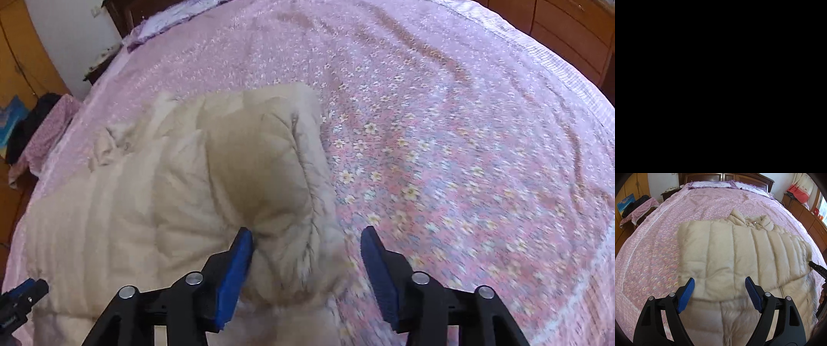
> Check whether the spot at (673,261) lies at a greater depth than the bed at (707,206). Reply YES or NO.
NO
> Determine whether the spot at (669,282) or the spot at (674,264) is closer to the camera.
spot at (669,282)
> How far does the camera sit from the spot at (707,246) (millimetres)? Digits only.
146
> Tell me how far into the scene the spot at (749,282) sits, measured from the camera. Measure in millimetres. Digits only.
98
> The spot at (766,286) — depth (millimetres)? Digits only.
133
